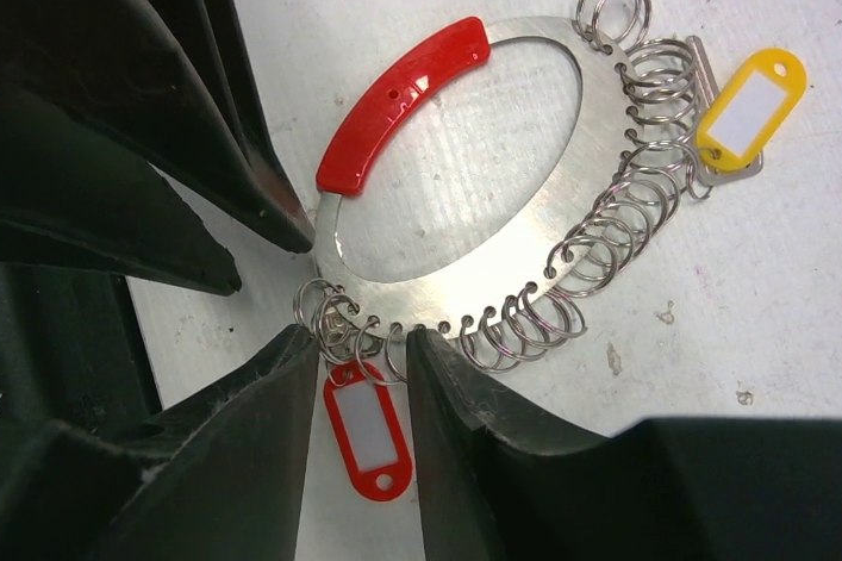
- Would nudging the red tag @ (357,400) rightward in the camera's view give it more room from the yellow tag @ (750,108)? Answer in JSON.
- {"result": "no"}
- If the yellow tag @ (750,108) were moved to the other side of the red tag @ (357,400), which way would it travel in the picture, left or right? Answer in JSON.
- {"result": "left"}
